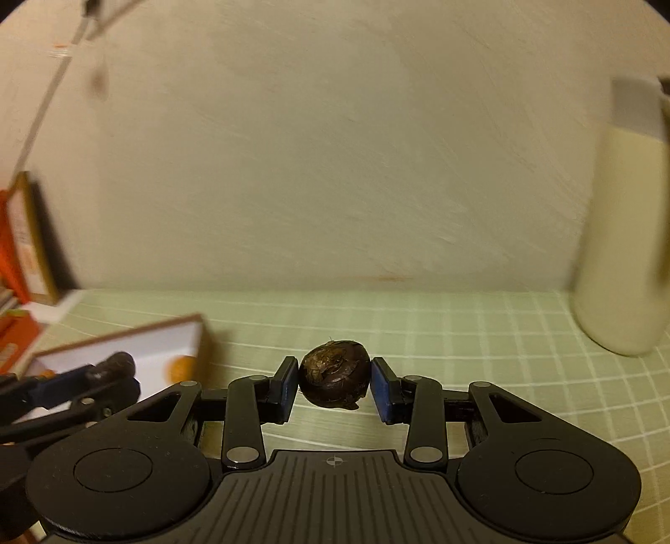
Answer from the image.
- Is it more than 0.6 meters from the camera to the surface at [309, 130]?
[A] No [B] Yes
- [A]
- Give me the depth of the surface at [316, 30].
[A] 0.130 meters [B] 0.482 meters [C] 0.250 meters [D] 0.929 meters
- [C]
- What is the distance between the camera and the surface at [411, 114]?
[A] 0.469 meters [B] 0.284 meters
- [B]
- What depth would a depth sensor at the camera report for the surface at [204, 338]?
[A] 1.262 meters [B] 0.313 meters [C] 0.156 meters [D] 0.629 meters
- [B]
